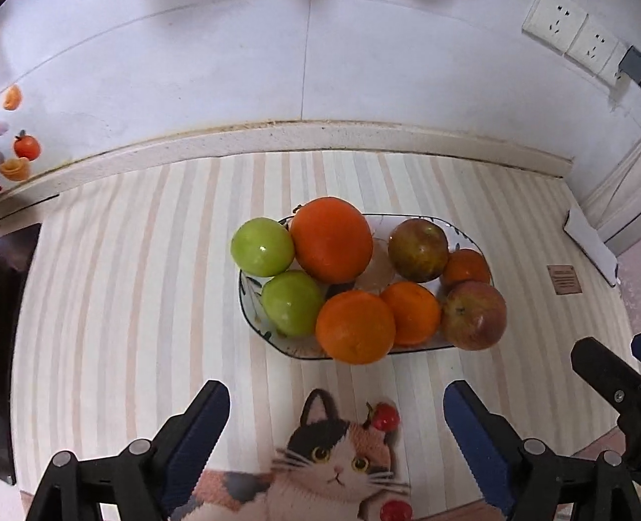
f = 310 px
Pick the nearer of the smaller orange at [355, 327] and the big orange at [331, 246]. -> the smaller orange
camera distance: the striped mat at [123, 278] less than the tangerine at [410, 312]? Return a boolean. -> false
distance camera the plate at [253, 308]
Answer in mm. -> 283 mm
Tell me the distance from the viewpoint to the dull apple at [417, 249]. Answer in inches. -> 11.1 in
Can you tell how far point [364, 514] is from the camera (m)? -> 0.210 m
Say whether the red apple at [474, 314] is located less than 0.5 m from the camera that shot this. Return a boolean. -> true
